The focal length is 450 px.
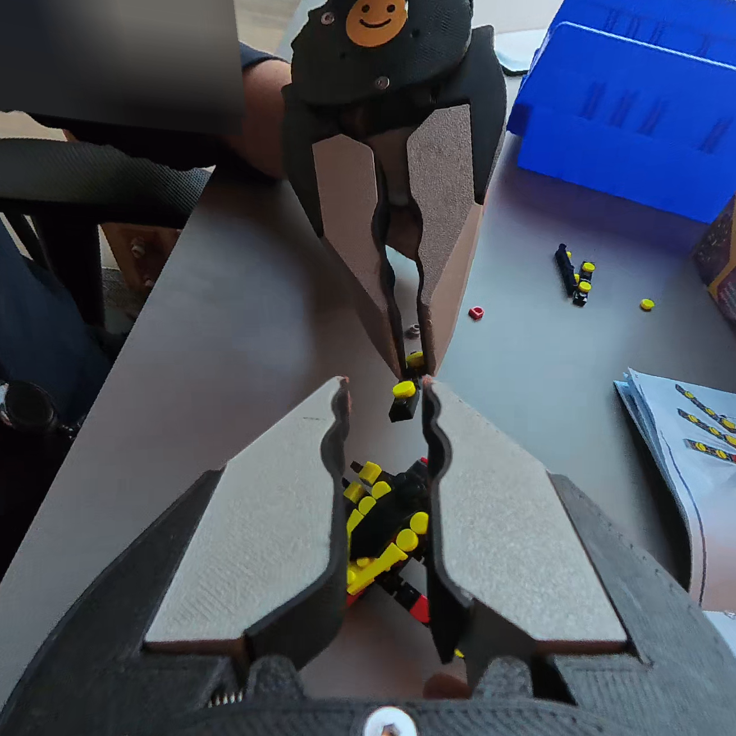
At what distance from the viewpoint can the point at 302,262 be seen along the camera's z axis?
0.308 m

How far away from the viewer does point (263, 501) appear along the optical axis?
3.35 inches

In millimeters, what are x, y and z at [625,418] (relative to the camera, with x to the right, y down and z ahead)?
(145, 30, 245)

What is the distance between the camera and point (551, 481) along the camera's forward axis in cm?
8.8

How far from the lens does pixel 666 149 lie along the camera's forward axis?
0.365 meters

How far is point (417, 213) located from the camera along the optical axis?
185 millimetres

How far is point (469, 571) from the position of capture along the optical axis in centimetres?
6.9

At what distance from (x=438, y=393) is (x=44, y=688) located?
0.098 metres

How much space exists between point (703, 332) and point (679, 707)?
32.1 cm

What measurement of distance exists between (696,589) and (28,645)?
0.263 meters

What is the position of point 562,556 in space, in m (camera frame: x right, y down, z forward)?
(0.033, 0.032, 0.071)

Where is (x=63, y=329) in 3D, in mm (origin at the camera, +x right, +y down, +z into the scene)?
(-197, -22, 310)

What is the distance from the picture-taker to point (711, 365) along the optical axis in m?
0.280

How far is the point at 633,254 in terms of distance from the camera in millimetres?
353

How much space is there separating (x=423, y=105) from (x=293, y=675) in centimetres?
19.9

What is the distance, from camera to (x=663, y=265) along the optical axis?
1.139 ft
